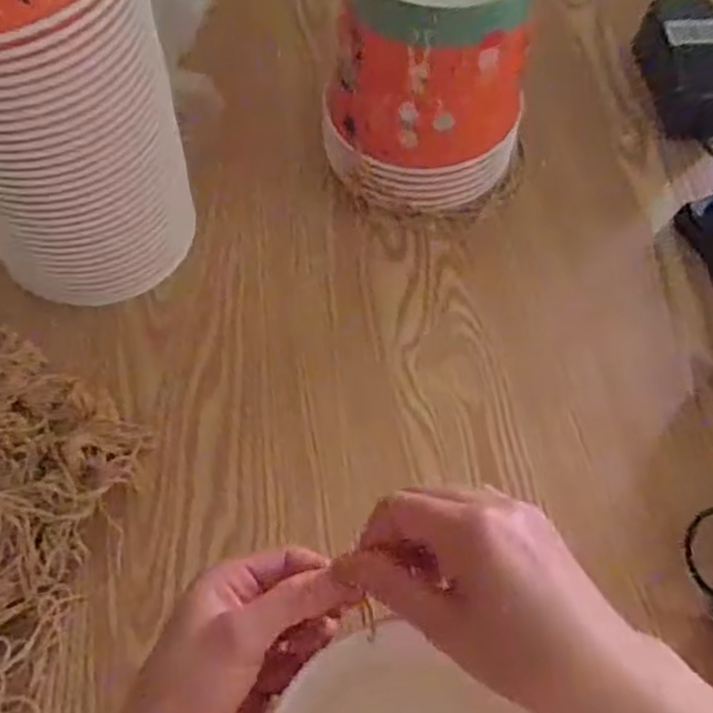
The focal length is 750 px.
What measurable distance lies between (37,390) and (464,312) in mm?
325

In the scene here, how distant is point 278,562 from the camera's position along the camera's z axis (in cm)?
35.2

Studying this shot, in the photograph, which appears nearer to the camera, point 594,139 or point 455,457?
point 455,457

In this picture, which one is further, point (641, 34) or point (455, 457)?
point (641, 34)

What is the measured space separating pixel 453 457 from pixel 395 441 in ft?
0.135

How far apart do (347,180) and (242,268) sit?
0.397 feet

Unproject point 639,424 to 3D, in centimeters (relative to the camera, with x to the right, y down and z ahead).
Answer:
(19.9, 4.9, 55.3)

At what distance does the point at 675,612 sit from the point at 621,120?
0.436 m

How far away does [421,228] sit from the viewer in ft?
2.058

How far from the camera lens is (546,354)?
578 mm

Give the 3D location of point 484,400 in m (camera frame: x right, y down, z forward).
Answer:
(0.091, 0.032, 0.554)

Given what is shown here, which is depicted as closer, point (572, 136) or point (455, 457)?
point (455, 457)

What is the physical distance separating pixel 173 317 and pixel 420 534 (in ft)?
1.121

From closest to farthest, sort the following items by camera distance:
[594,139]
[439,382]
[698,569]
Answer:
[698,569] < [439,382] < [594,139]

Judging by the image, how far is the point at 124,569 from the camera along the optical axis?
0.478m

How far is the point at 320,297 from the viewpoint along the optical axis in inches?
23.54

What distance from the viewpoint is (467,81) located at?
54.8 centimetres

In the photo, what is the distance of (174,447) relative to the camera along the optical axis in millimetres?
523

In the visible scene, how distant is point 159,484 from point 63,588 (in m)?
0.091

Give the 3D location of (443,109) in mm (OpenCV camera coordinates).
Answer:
(62, -181, 559)

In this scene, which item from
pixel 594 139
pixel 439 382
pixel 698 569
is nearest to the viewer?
pixel 698 569

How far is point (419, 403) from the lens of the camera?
0.550 metres

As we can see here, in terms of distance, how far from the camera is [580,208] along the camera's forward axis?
65.4 centimetres
